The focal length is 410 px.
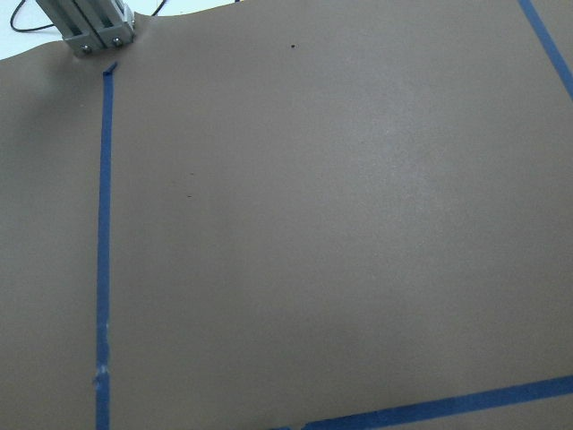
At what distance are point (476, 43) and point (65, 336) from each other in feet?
1.37

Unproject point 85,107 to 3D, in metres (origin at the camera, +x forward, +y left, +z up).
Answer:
(0.401, 0.196, 0.103)

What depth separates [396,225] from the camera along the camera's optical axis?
0.31 meters

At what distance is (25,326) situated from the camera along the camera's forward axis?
12.49 inches

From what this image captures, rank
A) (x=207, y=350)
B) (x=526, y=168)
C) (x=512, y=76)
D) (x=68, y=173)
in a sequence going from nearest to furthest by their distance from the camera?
1. (x=207, y=350)
2. (x=526, y=168)
3. (x=512, y=76)
4. (x=68, y=173)

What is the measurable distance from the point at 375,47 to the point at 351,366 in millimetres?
280

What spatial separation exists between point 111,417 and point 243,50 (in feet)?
1.09

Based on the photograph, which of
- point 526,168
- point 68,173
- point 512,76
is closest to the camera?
point 526,168

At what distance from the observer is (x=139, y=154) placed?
37.0 cm

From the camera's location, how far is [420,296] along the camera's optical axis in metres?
0.29

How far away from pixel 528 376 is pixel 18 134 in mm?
469

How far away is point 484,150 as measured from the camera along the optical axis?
1.062ft

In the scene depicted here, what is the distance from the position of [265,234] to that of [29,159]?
0.794 ft

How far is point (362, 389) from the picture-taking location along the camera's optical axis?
0.27 meters

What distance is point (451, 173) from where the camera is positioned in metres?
0.32

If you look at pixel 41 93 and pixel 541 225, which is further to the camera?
pixel 41 93

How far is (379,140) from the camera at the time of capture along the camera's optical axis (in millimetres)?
342

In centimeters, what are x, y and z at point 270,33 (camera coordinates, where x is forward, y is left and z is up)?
(40.7, 1.7, 17.7)

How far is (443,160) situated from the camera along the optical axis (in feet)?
1.07

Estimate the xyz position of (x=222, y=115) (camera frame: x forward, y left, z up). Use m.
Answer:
(0.375, 0.059, 0.089)

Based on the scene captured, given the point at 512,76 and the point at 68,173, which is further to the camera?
the point at 68,173

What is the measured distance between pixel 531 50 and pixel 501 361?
26.4 centimetres
